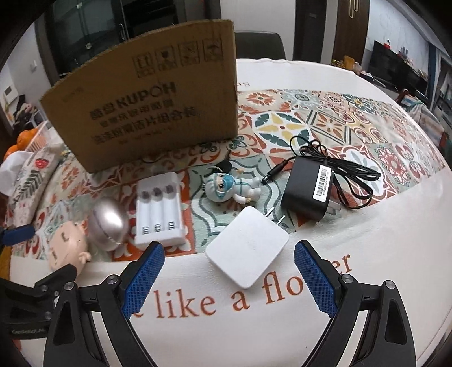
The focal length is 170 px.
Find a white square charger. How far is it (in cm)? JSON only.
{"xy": [247, 250], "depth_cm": 11.9}
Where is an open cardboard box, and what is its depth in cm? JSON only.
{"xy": [147, 110], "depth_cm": 15.3}
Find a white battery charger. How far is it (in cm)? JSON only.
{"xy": [158, 210], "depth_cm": 15.7}
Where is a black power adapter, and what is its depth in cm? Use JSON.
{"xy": [308, 189], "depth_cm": 13.8}
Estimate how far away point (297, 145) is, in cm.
20.7
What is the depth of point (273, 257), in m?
0.115
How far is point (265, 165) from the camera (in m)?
0.189
